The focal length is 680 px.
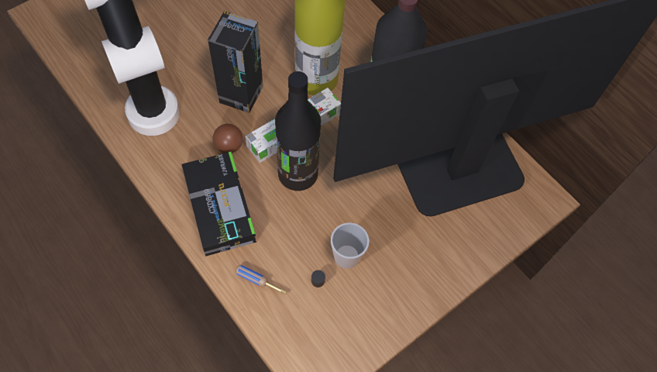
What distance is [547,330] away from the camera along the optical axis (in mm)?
1883

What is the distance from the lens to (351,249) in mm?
1218

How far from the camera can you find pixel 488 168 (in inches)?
51.07

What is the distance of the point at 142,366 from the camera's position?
179.6 centimetres

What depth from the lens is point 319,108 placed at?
1.31m

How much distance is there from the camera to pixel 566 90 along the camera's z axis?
1169mm

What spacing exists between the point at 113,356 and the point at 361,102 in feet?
3.88

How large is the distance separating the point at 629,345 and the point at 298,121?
4.266ft

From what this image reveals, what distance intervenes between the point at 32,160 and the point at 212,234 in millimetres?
1128

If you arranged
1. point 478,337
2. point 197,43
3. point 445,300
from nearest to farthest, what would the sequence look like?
point 445,300, point 197,43, point 478,337

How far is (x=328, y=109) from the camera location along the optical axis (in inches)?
51.46

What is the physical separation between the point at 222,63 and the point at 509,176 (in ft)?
1.89

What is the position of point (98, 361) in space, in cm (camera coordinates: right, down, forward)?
(-60.7, 46.4, 179.7)

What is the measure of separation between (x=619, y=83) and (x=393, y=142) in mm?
463

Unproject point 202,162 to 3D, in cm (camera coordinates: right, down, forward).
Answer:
(-23.0, -4.3, 124.4)

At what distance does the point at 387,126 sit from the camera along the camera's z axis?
106.6 cm

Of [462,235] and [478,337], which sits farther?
[478,337]

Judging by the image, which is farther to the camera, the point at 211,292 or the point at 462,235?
the point at 211,292

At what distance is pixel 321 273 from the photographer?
3.857 feet

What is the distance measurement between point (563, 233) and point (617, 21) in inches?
30.17

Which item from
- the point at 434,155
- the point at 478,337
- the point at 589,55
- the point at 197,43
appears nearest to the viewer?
the point at 589,55

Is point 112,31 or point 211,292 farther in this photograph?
point 211,292

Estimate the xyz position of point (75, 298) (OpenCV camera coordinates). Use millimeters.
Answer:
(-695, 310, 1870)
